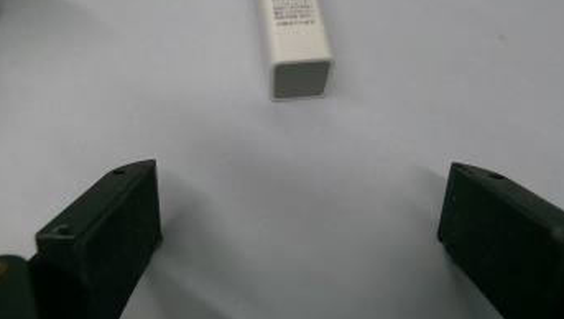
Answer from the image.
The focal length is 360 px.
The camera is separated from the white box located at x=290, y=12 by 11.3 centimeters.
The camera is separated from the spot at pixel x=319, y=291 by 9.5 centimeters.
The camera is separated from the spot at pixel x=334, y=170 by 11.1 centimeters.
